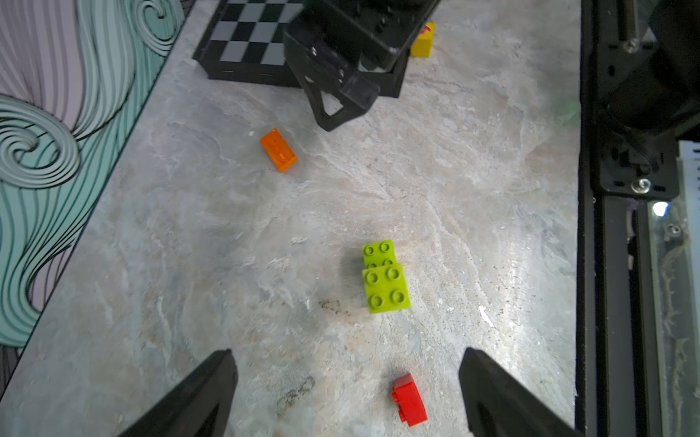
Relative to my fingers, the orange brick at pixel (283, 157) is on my left.
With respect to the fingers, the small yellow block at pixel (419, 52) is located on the right.
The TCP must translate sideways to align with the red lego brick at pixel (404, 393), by 57 millimetres to the right.
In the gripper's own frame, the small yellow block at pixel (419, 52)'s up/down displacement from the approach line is 136 millimetres up.
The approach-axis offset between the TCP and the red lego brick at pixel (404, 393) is 80 millimetres.
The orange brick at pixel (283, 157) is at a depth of 364 millimetres.
